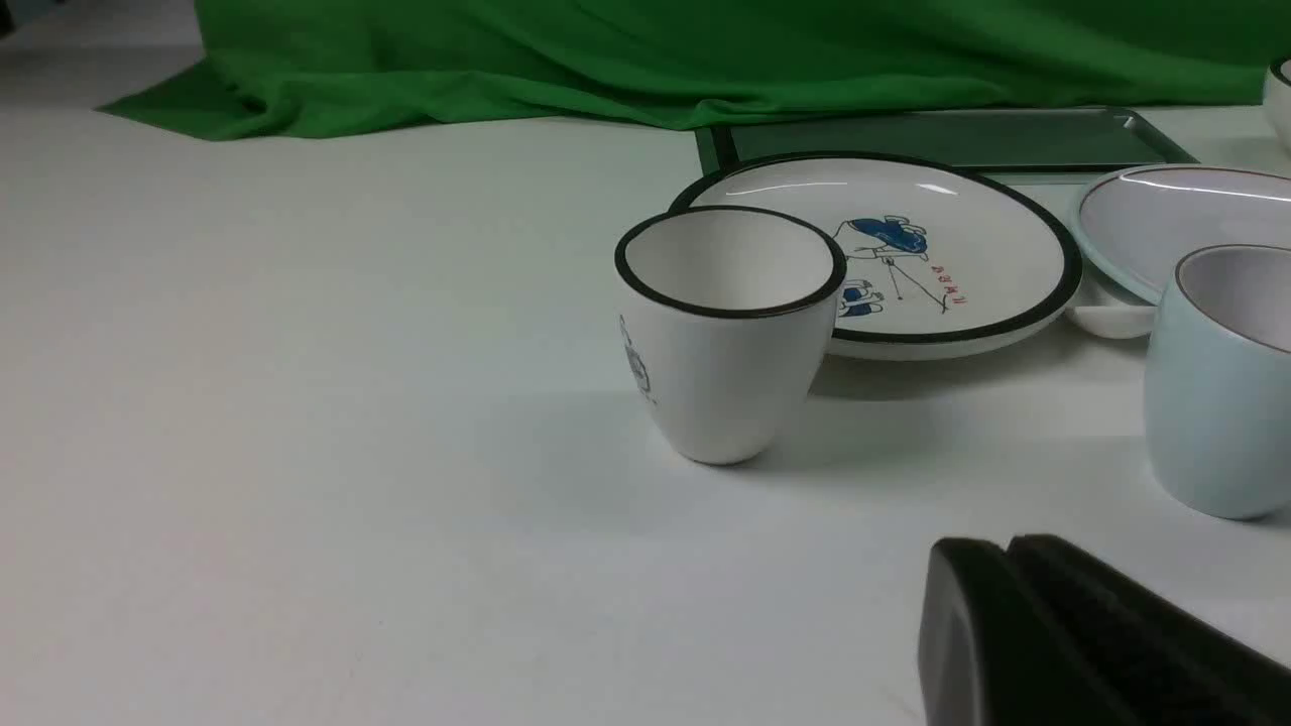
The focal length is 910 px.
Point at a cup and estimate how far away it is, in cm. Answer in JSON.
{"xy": [1220, 378], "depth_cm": 27.9}
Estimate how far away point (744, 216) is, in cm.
32.7
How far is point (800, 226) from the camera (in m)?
0.318
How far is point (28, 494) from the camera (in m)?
0.321
